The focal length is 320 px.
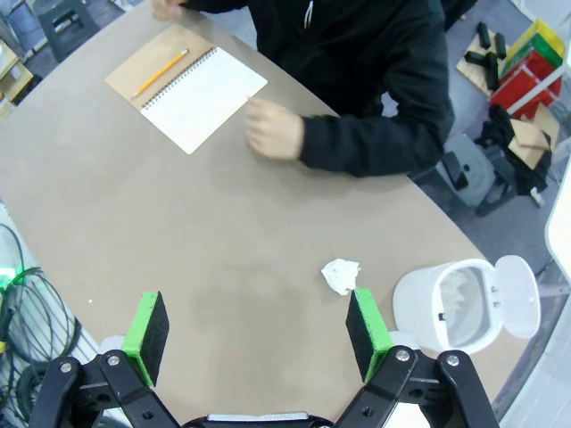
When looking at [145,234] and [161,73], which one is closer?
[145,234]

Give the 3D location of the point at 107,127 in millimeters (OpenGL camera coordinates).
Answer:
(-343, 180, -539)

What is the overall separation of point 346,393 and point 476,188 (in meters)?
1.005

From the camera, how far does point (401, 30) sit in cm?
43.6

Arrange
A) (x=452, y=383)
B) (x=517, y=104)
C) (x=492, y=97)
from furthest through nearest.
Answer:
(x=492, y=97) > (x=517, y=104) > (x=452, y=383)

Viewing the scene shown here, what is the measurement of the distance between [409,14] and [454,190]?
2.828 feet

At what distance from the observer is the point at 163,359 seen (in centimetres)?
46.5

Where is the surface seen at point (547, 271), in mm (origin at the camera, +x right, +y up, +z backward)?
(1646, -313, -1558)

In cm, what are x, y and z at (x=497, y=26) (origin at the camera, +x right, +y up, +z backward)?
(183.8, 170.6, -201.9)

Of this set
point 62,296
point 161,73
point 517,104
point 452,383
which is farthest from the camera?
point 517,104

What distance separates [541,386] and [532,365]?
7.66 inches

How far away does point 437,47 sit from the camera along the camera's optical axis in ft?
1.429

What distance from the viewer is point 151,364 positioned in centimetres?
10.4

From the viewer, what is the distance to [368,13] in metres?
0.436

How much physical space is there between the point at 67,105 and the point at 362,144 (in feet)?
1.957

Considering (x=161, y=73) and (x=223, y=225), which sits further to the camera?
(x=161, y=73)

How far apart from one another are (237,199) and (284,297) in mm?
177

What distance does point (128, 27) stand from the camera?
59.6 centimetres

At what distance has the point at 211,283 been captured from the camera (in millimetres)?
499

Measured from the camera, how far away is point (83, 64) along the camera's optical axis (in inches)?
22.25

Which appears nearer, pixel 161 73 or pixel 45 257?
pixel 45 257

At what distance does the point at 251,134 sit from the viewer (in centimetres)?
51.8

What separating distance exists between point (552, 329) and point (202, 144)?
7.075ft
